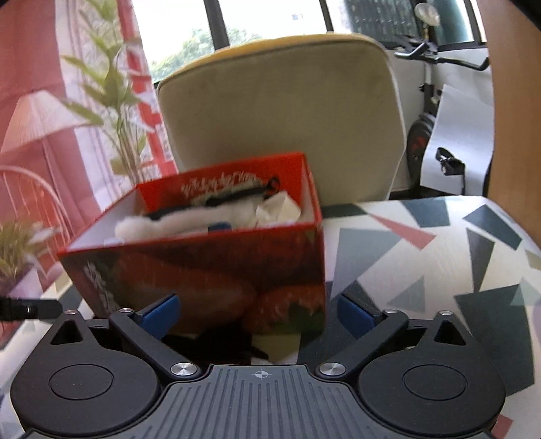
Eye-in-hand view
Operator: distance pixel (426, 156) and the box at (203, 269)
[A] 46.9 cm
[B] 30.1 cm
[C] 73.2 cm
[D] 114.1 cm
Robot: D
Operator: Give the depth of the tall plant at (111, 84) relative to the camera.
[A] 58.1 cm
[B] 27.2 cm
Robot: A
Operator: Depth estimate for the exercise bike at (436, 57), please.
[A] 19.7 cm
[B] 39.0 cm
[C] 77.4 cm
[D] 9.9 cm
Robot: C
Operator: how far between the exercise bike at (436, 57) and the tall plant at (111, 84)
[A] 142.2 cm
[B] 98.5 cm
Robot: A
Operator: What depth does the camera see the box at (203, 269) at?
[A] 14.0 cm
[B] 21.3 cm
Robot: B
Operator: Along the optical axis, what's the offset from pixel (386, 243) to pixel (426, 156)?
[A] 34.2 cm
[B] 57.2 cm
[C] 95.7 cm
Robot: B
